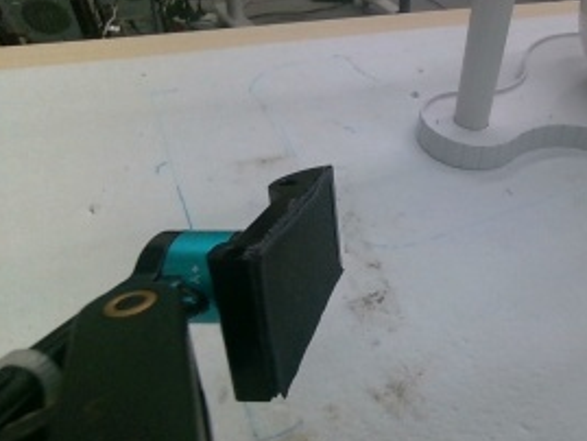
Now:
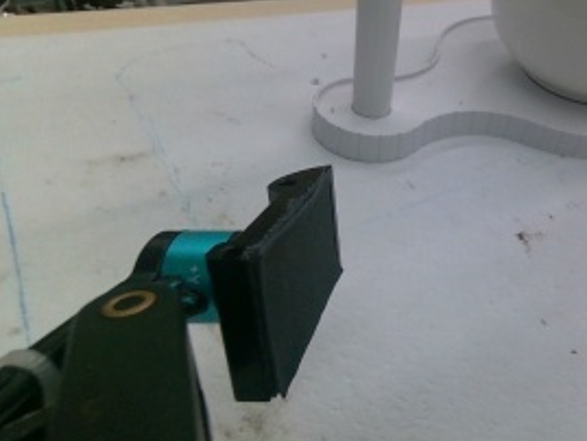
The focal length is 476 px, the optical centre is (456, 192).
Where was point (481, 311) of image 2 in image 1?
[581, 308]
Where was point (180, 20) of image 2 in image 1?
[294, 38]
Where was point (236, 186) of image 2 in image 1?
[359, 188]
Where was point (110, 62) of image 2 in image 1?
[242, 76]
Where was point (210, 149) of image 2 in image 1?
[333, 154]
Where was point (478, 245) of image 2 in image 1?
[574, 249]
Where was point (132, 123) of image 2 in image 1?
[267, 130]
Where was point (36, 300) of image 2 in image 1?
hidden
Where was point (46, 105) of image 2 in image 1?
[199, 114]
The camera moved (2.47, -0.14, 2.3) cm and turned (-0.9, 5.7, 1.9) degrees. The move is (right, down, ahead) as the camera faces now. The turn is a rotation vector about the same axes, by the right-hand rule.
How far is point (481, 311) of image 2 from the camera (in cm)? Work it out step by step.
Match in image 1: (581, 308)
Lens distortion: small
With the camera's turn undone = (581, 308) rotated by (0.9, -5.7, -1.9) degrees = (535, 294)
Parallax in x = 535 - 481 = 54 px
Pixels from centre = 535 - 456 = 79 px
Depth = (focal length × move right - pixels from centre × move ahead) / parallax = (476 × 2.47 - 79 × 2.3) / 54 = (1175.72 - 181.7) / 54 = 994.02 / 54 = 18.4 cm
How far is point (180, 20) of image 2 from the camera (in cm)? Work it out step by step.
Match in image 1: (294, 38)
Lens distortion: small
With the camera's turn undone = (294, 38) rotated by (0.9, -5.7, -1.9) degrees = (233, 30)
Parallax in x = 233 - 180 = 53 px
Pixels from centre = 233 - 456 = -223 px
Depth = (focal length × move right - pixels from centre × move ahead) / parallax = (476 × 2.47 - (-223) × 2.3) / 53 = (1175.72 - (-512.9)) / 53 = 1688.62 / 53 = 31.9 cm
